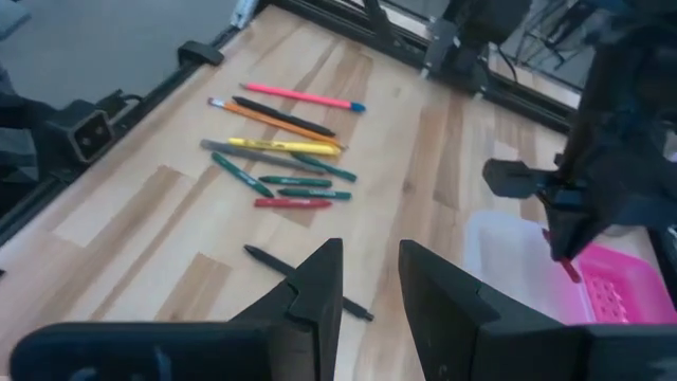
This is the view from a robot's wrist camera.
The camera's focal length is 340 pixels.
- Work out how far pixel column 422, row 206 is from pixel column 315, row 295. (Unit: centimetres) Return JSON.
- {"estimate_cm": 38.9}
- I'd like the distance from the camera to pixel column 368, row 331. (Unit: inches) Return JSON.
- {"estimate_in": 13.0}
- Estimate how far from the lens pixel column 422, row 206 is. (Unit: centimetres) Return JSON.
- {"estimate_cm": 44.1}
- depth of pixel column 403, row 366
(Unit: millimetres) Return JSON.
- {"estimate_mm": 321}
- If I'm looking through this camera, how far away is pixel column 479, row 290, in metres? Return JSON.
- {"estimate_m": 0.071}
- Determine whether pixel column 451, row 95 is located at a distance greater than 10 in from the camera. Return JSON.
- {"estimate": true}
